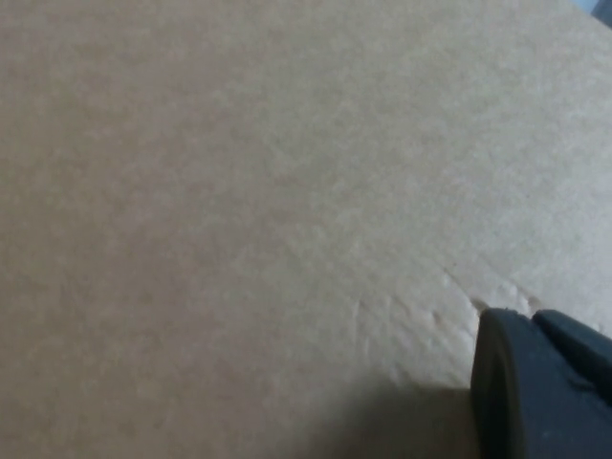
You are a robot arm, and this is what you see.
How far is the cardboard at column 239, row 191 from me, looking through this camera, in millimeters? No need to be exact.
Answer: 154
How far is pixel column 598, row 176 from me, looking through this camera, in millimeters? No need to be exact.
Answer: 184
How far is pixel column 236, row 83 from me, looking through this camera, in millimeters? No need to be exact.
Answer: 179
